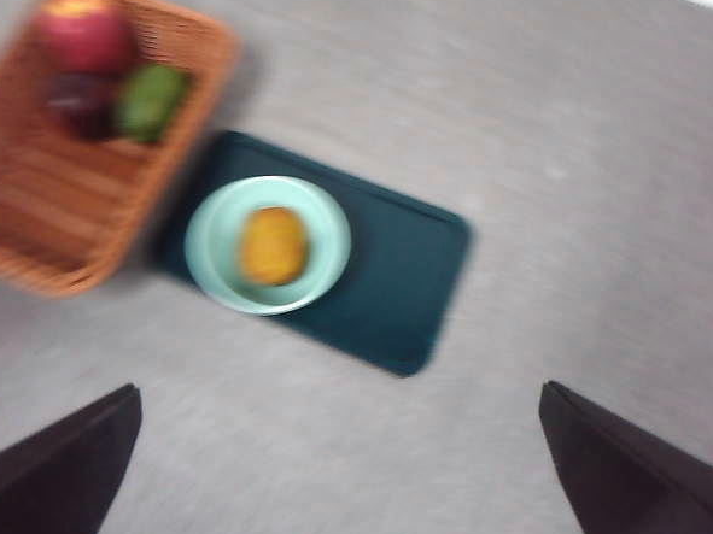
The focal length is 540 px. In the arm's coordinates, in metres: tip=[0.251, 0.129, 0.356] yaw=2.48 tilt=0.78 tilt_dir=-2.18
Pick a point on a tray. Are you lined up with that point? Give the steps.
Tray: pixel (383, 312)
Where the gripper would land if lowered straight down: (355, 474)
Gap right in the image ~ 0.024 m
Gap up in the image ~ 0.132 m
Image right, in the arm's axes = (cos(yaw), sin(yaw)) = (cos(2.48), sin(2.48)) = (-0.789, 0.614)
Image up, in the arm's axes = (-sin(yaw), cos(yaw)) = (-0.614, -0.789)
Move = gap right * image right + gap up * image up = 0.024 * (-0.789, 0.614) + 0.132 * (-0.614, -0.789) = (-0.100, -0.089) m
New position = tip + move = (0.251, 0.129) + (-0.100, -0.089) = (0.151, 0.040) m
Length of the move = sqrt((-0.100)**2 + (-0.089)**2) = 0.134 m
Lined up (within 0.02 m)? 0.134 >= 0.02, so no
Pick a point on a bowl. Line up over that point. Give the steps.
Bowl: pixel (216, 226)
Where the gripper would land if lowered straight down: (355, 474)
Gap right in the image ~ -0.117 m
Gap up in the image ~ 0.193 m
Image right, in the arm's axes = (cos(yaw), sin(yaw)) = (cos(2.48), sin(2.48)) = (-0.789, 0.614)
Image up, in the arm's axes = (-sin(yaw), cos(yaw)) = (-0.614, -0.789)
Move = gap right * image right + gap up * image up = -0.117 * (-0.789, 0.614) + 0.193 * (-0.614, -0.789) = (-0.026, -0.224) m
New position = tip + move = (0.251, 0.129) + (-0.026, -0.224) = (0.225, -0.095) m
Length of the move = sqrt((-0.026)**2 + (-0.224)**2) = 0.226 m
Already lined up (within 0.02 m)? 0.226 >= 0.02, so no
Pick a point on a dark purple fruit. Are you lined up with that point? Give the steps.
Dark purple fruit: pixel (80, 101)
Where the gripper would land if lowered straight down: (355, 474)
Gap right in the image ~ -0.236 m
Gap up in the image ~ 0.294 m
Image right, in the arm's axes = (cos(yaw), sin(yaw)) = (cos(2.48), sin(2.48)) = (-0.789, 0.614)
Image up, in the arm's axes = (-sin(yaw), cos(yaw)) = (-0.614, -0.789)
Move = gap right * image right + gap up * image up = -0.236 * (-0.789, 0.614) + 0.294 * (-0.614, -0.789) = (0.006, -0.377) m
New position = tip + move = (0.251, 0.129) + (0.006, -0.377) = (0.257, -0.248) m
Length of the move = sqrt(0.006**2 + (-0.377)**2) = 0.377 m
Lined up (within 0.02 m)? 0.377 >= 0.02, so no
